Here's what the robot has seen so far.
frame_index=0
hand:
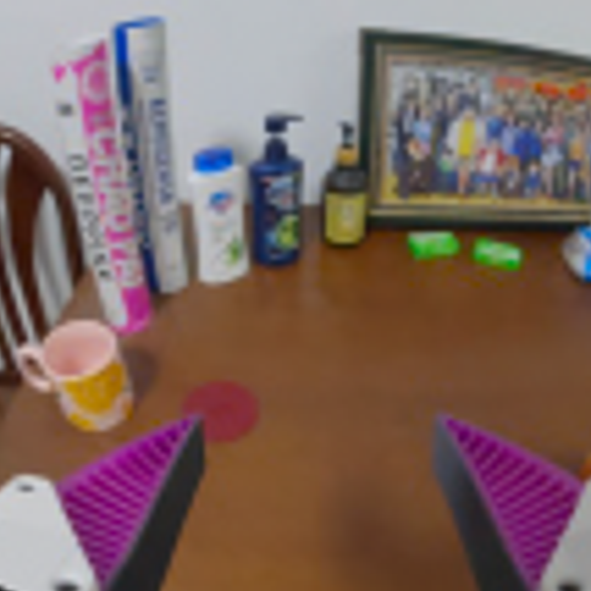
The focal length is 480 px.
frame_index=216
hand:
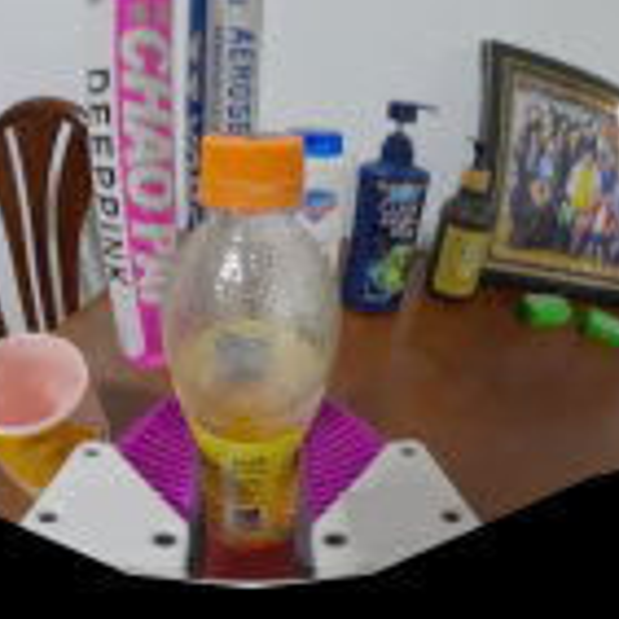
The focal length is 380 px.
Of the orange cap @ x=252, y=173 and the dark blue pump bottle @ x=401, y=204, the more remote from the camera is the dark blue pump bottle.
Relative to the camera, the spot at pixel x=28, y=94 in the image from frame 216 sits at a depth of 60.8 centimetres.
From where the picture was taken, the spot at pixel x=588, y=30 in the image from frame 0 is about 70.5 centimetres away.
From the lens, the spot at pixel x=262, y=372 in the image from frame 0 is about 60.8 centimetres away.
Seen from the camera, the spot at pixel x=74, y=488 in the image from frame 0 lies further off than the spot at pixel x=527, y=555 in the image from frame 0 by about 2.6 centimetres.
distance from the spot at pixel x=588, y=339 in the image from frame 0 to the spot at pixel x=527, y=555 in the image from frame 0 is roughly 67.1 centimetres
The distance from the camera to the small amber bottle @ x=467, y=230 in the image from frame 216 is 43.4 centimetres.
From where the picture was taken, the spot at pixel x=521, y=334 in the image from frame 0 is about 64.6 centimetres away.
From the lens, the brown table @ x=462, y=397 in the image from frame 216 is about 35.6 centimetres away.
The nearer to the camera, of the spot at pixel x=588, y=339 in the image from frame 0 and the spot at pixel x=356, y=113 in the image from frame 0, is the spot at pixel x=588, y=339 in the image from frame 0.
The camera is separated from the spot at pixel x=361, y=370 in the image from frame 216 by 38.2 centimetres.
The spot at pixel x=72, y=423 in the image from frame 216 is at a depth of 18.3 centimetres.
